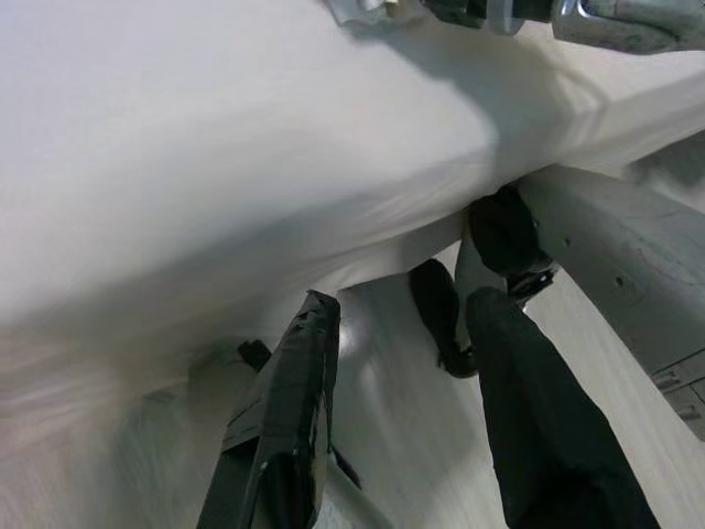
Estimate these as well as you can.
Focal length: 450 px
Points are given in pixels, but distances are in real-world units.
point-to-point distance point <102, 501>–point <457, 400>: 47.2 cm
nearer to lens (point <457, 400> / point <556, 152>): Point <556, 152>
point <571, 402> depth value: 7.0 cm
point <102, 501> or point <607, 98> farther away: Point <102, 501>
